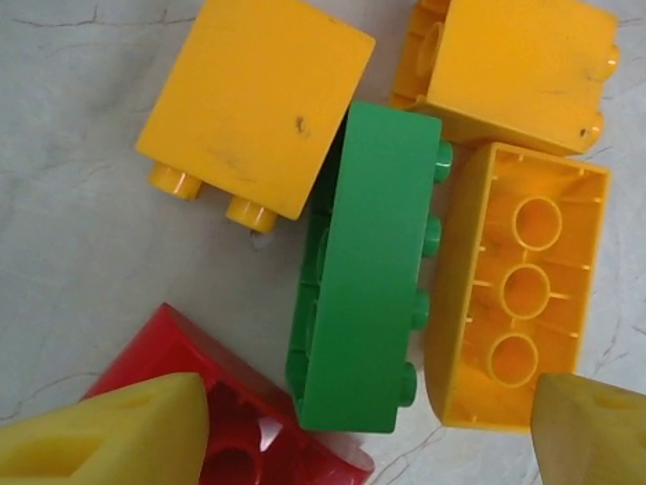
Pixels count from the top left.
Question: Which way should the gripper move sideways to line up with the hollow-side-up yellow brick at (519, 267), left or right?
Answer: Right.

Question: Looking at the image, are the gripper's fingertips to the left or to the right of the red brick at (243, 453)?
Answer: Right.

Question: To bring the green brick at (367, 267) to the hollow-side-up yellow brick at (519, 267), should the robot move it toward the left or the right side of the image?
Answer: Right.

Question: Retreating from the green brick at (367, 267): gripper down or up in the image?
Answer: Down.

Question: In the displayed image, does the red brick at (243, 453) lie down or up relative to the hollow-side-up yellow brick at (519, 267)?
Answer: Down.

